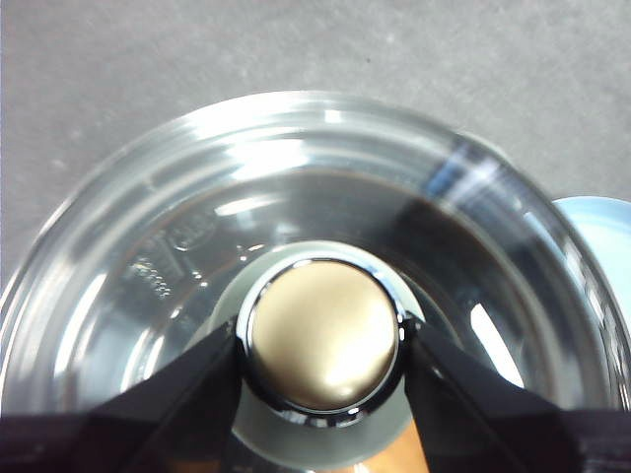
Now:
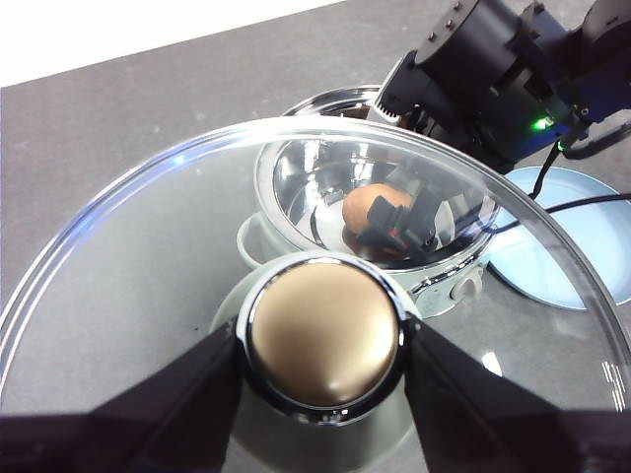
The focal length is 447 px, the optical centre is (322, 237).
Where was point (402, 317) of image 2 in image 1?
on the gripper
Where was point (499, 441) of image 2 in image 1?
on the gripper
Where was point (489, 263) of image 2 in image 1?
hidden
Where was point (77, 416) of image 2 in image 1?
on the gripper
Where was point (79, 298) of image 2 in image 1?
out of view
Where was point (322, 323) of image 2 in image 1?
moved
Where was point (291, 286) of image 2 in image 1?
moved
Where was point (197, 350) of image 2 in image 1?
on the gripper
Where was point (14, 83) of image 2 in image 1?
out of view
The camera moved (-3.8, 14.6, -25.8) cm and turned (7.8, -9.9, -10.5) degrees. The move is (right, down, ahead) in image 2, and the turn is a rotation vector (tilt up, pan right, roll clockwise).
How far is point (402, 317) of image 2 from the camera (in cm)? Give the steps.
Match in image 1: it moves with the camera, so can't triangulate
Depth by eye ≈ 11.4 cm
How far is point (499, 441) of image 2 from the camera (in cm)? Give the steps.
Match in image 1: it moves with the camera, so can't triangulate
Depth by eye ≈ 7.2 cm
